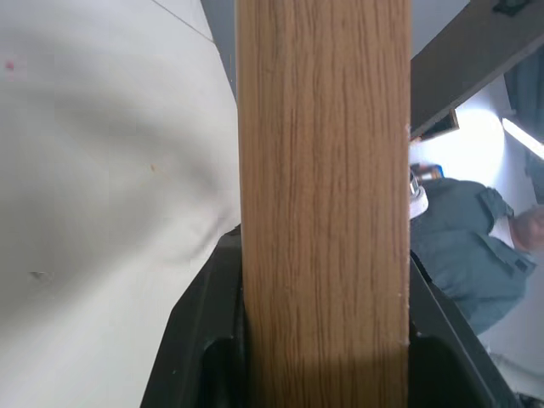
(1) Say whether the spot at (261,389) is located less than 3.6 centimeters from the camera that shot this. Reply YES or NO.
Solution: NO
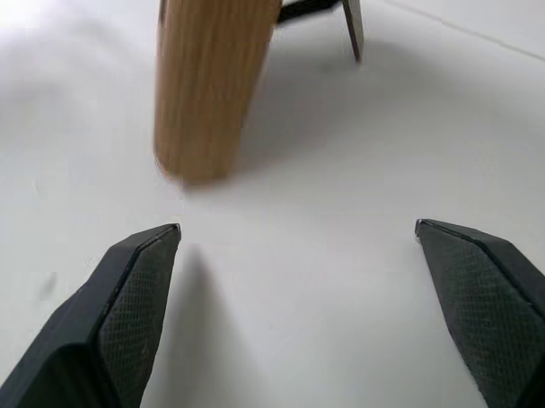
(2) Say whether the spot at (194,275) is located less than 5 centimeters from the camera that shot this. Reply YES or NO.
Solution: NO
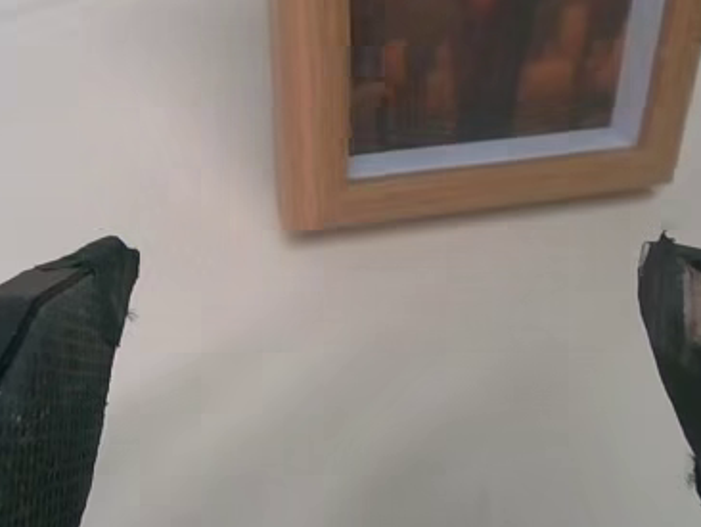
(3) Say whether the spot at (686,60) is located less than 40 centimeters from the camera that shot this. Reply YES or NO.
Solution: YES
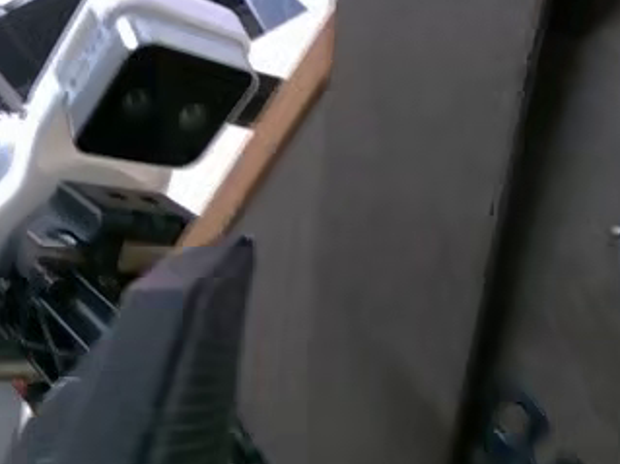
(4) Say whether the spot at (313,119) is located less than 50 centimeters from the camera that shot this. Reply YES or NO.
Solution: YES
